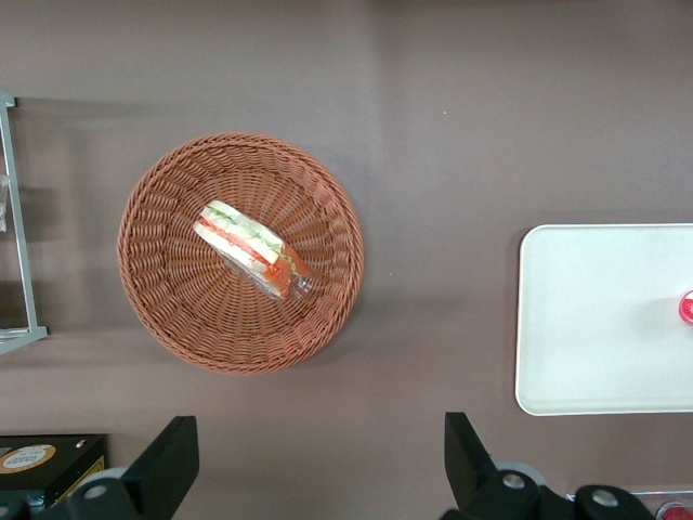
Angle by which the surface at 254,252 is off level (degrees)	37 deg
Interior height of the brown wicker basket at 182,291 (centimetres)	4.4 centimeters
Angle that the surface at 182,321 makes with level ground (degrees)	58 deg
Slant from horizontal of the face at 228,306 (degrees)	3 deg
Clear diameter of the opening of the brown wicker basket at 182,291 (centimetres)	27.4 centimeters
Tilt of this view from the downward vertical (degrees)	5 deg
